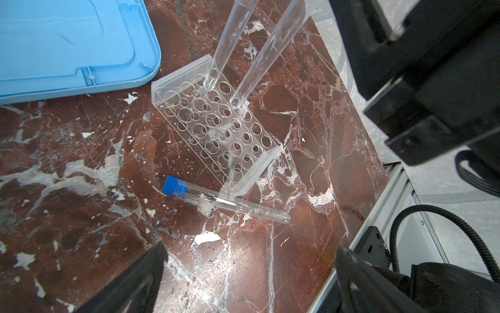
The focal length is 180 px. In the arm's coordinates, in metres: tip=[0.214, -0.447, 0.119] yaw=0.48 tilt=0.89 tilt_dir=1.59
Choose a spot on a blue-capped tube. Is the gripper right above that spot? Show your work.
Blue-capped tube: pixel (227, 201)
Spot straight below the gripper: (197, 236)
Offset right in the image ≈ 0.032 m
Offset up in the image ≈ 0.033 m
Image right, in the arm's axes = (cos(yaw), sin(yaw)) = (cos(0.48), sin(0.48)) = (0.887, 0.462)
Image up, in the arm's axes = (-sin(yaw), cos(yaw)) = (-0.462, 0.887)
Move = offset right × image right + offset up × image up = 0.032 × (0.887, 0.462) + 0.033 × (-0.462, 0.887) = (0.013, 0.044) m
Goal = tip + move = (0.214, -0.447) + (0.013, 0.044) = (0.227, -0.403) m
Length of the move = √(0.013² + 0.044²) = 0.046 m
Lined up (within 0.02 m)? 0.046 ≥ 0.02, so no
